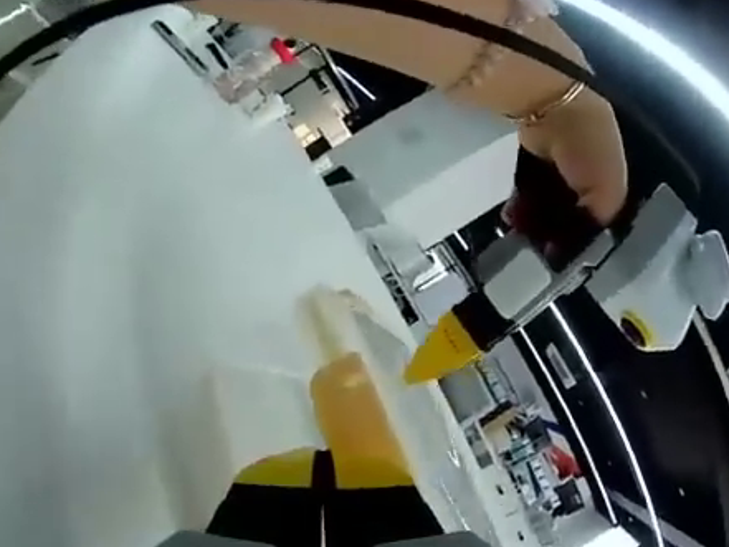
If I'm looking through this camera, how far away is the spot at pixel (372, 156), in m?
It's 3.39 metres away.
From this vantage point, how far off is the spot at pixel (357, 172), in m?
Depth: 3.36 metres.
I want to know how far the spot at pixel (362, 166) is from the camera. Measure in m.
About 3.38 metres from the camera.
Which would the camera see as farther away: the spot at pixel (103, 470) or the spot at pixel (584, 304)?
The spot at pixel (584, 304) is farther.
